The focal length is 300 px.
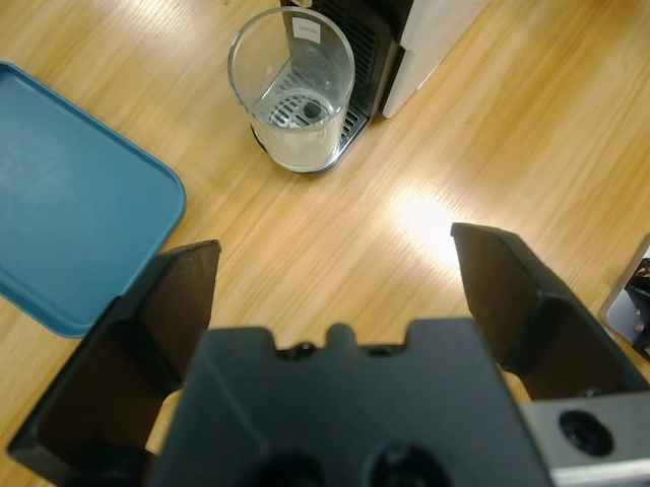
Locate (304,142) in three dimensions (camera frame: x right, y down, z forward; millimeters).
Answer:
(-18, -78, 194)

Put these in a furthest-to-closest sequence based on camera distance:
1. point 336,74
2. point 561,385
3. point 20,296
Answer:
1. point 20,296
2. point 336,74
3. point 561,385

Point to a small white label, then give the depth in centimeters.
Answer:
(308, 32), 17.8 centimeters

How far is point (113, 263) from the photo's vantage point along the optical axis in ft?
0.871

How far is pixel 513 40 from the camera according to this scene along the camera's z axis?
0.292 meters

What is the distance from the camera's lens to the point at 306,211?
0.278 m

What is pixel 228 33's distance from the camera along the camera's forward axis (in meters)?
0.278

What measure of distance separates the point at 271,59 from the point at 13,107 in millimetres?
262

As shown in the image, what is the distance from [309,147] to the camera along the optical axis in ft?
0.670

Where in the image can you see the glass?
(291,91)

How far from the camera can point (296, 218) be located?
27.7 centimetres

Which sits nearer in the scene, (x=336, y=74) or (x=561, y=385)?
(x=561, y=385)

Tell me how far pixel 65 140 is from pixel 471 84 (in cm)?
38.0

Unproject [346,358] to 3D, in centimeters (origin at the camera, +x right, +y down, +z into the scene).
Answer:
(0.3, 1.7, 5.2)

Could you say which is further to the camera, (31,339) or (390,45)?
(31,339)

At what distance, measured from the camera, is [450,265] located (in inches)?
11.12

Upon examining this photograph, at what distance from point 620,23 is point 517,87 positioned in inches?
5.95

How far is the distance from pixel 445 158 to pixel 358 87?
110 mm

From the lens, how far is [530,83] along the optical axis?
0.956 ft
